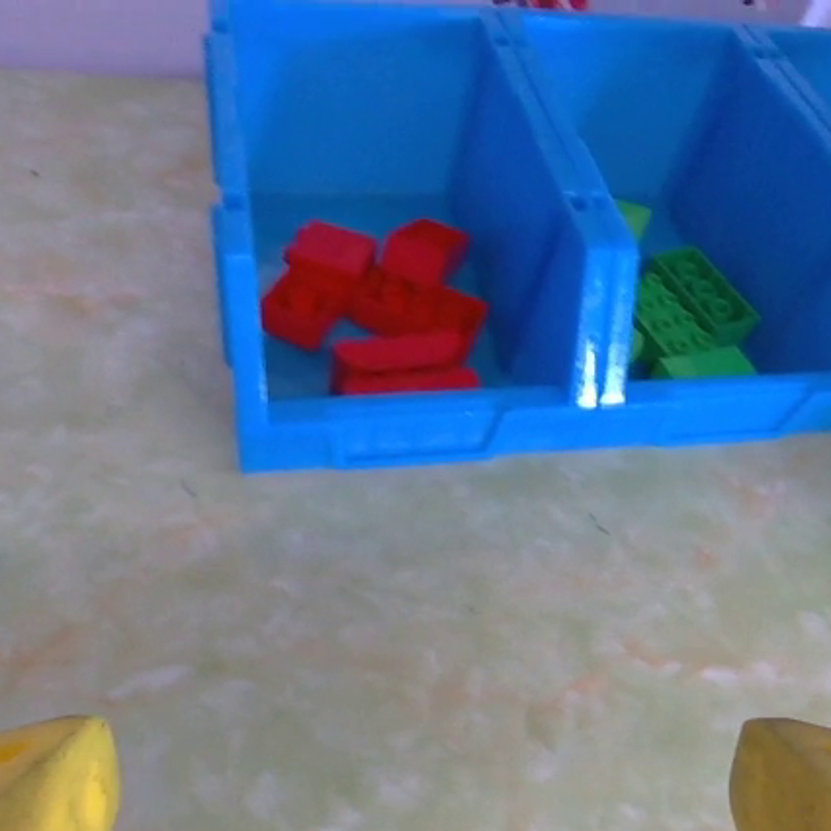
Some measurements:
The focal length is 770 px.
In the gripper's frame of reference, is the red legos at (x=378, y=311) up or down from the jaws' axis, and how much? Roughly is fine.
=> 5 centimetres down
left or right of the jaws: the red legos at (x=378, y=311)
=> Left
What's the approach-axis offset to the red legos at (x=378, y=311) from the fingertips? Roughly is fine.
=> 32 centimetres
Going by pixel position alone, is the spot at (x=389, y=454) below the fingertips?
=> No
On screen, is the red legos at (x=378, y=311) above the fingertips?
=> Yes
